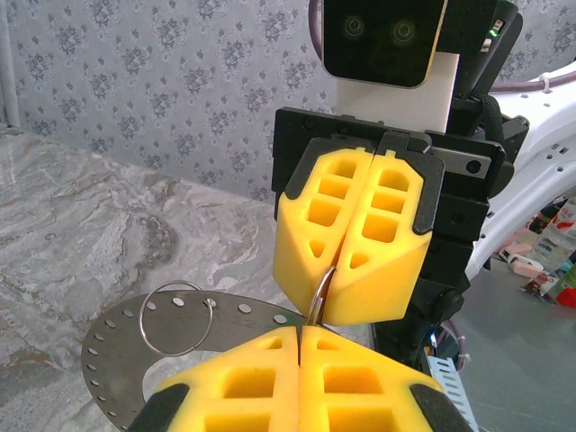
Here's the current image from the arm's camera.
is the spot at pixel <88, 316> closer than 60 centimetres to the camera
Yes
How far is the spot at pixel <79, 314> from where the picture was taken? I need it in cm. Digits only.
37.8
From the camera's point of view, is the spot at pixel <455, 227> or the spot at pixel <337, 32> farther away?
spot at pixel <455, 227>
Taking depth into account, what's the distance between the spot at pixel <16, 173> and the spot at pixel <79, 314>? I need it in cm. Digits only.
30.1
